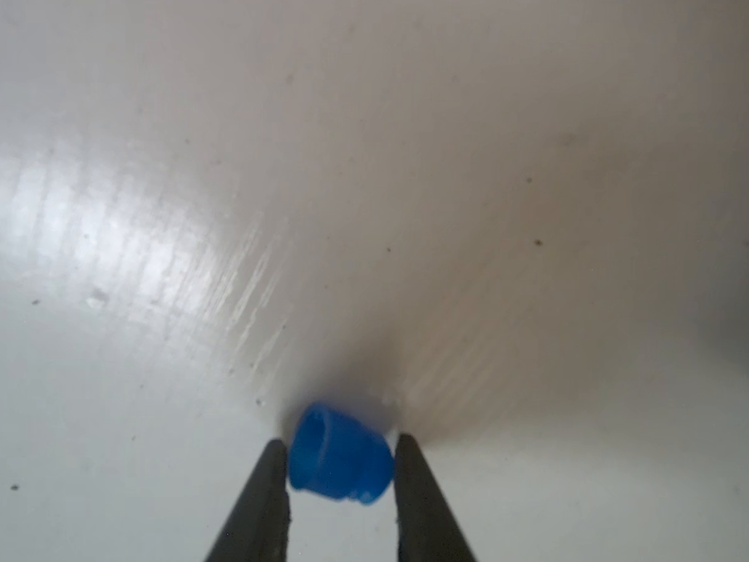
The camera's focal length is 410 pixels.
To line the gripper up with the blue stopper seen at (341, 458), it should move zero centimetres to the right and one centimetre up.
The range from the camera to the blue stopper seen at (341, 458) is eight centimetres.
